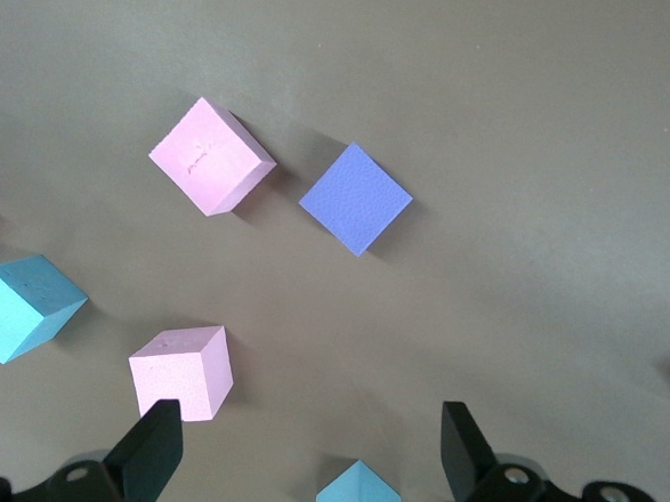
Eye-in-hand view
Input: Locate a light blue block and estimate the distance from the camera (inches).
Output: (360, 501), 14.8 inches
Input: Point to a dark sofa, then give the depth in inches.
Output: Not in frame
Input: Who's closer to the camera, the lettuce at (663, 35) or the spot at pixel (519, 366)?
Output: No lettuce in this image
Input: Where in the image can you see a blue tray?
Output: Blue tray not found
